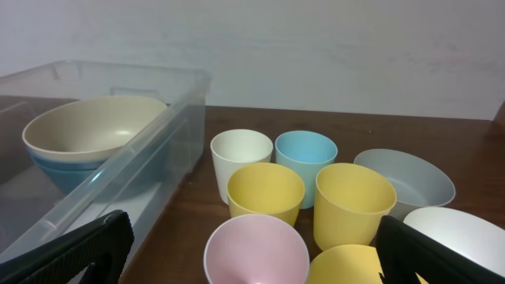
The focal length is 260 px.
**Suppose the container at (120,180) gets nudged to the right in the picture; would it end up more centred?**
yes

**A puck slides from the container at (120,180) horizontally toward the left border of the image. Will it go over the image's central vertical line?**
no

